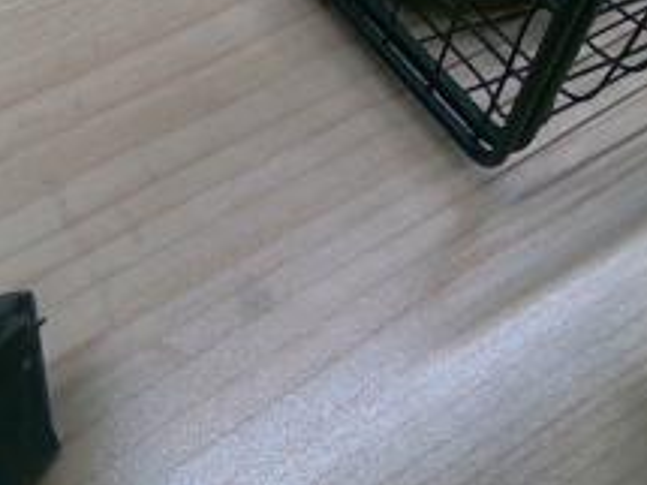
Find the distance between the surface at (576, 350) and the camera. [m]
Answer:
0.106 meters or so.
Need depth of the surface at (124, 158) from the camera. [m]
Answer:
The surface at (124, 158) sits about 0.121 meters away.
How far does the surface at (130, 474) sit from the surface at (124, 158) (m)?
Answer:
0.058 meters
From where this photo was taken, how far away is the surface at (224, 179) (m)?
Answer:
About 0.119 meters from the camera.
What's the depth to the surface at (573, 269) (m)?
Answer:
It's 0.113 meters away.
